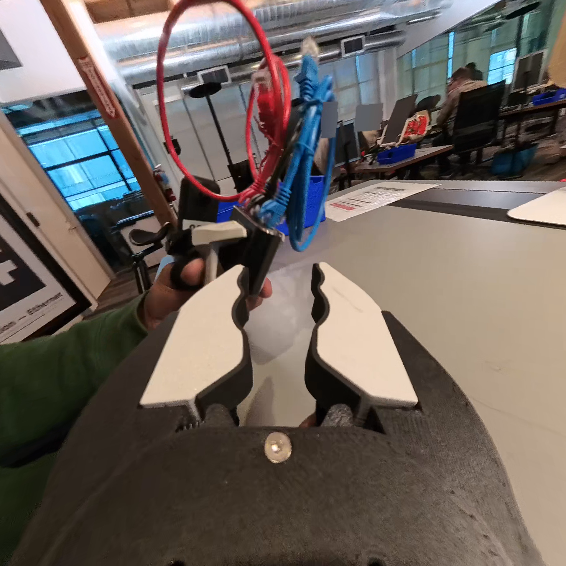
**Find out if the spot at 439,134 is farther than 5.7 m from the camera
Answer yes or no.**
no

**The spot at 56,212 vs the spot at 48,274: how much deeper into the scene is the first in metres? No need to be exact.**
around 2.6 m

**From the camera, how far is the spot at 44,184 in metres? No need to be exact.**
around 3.1 m

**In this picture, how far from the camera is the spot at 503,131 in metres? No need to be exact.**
around 3.1 m

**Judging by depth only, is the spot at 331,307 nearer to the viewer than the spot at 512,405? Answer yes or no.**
yes

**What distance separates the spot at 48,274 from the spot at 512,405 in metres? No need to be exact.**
around 0.8 m

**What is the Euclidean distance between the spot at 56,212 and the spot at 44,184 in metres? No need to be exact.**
around 0.4 m

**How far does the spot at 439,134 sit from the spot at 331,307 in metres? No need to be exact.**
around 4.2 m

